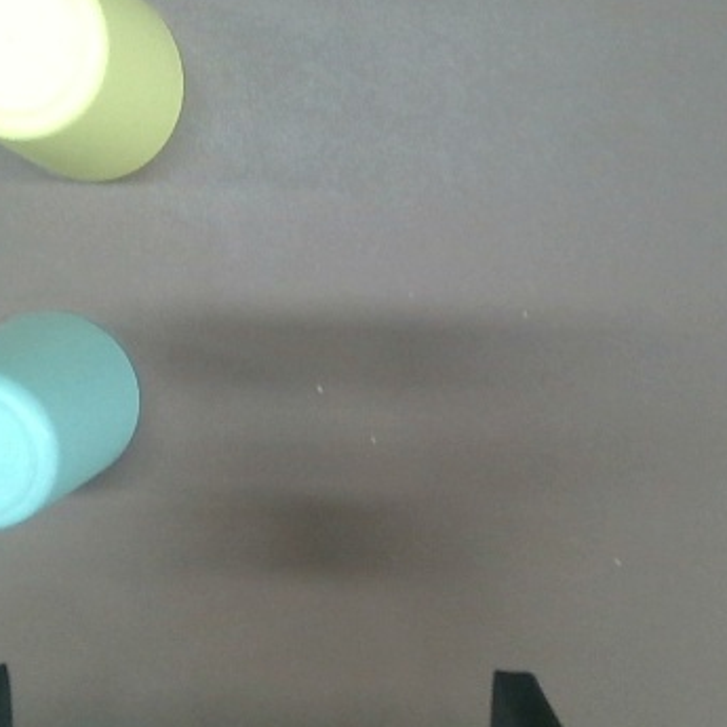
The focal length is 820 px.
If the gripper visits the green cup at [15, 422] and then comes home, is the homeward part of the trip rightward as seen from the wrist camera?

yes

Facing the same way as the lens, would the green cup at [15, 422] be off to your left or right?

left

